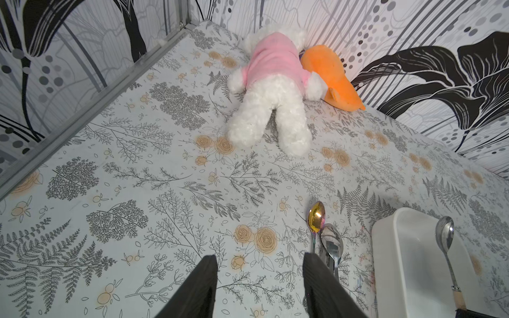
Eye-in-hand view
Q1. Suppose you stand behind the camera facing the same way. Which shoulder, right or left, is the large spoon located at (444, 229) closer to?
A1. right

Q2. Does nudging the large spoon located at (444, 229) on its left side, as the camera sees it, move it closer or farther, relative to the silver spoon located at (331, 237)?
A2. farther

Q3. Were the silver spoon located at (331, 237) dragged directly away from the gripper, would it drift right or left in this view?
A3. right

